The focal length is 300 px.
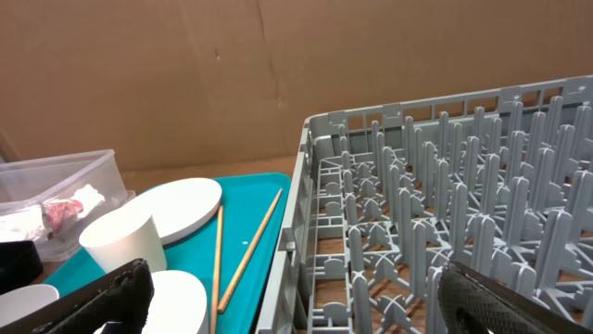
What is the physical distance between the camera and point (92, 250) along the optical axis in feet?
1.028

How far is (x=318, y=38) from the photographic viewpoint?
1.754 ft

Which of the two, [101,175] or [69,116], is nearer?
[101,175]

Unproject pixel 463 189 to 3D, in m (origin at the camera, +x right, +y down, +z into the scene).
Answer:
(0.157, 0.022, 0.277)

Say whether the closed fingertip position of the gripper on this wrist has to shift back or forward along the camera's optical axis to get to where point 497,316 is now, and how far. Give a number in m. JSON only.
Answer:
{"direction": "back", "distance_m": 0.026}

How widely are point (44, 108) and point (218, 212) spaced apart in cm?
56.7

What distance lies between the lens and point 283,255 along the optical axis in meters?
0.223

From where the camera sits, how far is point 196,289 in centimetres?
28.3

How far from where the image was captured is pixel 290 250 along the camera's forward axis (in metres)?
0.239

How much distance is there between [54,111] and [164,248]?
1.773ft

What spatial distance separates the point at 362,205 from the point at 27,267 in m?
0.471

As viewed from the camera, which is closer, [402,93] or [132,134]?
[402,93]

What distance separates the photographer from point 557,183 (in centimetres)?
37.1

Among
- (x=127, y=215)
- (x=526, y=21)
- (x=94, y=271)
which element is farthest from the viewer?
(x=526, y=21)

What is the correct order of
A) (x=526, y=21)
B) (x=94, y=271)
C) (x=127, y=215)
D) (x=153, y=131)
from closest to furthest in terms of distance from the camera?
(x=127, y=215) → (x=94, y=271) → (x=526, y=21) → (x=153, y=131)

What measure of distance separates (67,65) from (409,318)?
31.08 inches

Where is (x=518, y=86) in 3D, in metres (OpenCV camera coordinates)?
(0.354, -0.124, 0.470)

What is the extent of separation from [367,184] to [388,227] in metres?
0.088

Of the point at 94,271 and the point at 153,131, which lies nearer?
the point at 94,271

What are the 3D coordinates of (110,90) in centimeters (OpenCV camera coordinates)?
(-40.2, -16.4, 65.4)

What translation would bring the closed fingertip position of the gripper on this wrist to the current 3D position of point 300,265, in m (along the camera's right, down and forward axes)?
(0.006, 0.054, 0.173)

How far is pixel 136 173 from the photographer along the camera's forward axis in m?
0.732

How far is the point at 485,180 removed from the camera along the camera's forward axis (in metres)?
0.340

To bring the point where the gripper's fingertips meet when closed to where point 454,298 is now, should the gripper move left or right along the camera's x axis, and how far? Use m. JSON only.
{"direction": "right", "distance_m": 0.047}

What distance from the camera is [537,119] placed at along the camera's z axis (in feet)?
1.303

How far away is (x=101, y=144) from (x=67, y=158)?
0.508ft

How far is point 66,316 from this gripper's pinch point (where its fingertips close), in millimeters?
58
